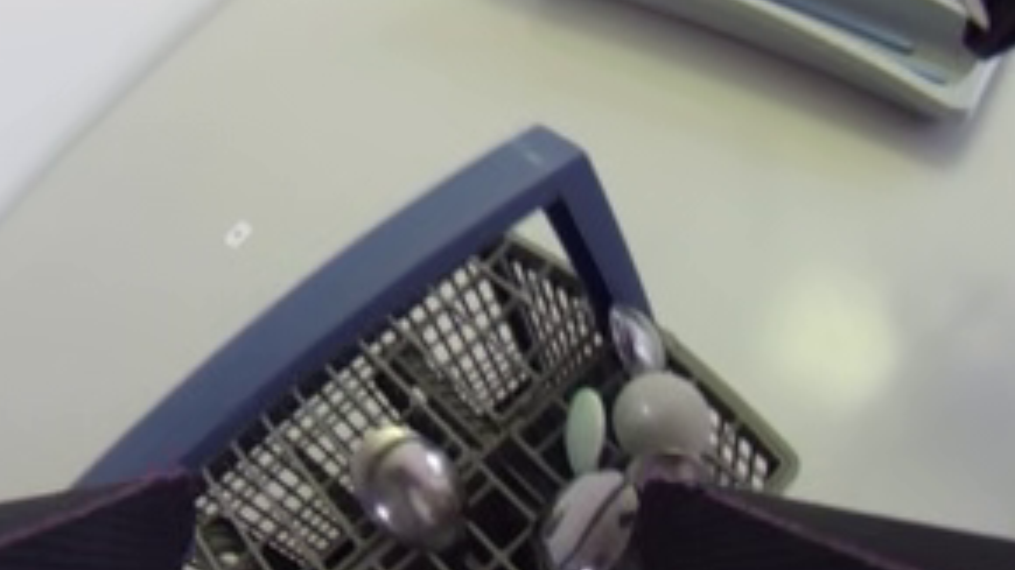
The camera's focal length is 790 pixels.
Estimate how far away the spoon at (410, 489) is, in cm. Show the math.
Actual size: about 3.9 cm
Edge pixels: (361, 439), (457, 536)
Apparent size = sqrt((457 - 361)^2 + (536 - 439)^2) = 136 px
Depth = focal length * actual size / apparent size = 790 * 3.9 / 136 = 22.7 cm
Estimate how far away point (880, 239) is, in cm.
35.4
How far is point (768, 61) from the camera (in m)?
0.445
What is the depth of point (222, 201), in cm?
54.3
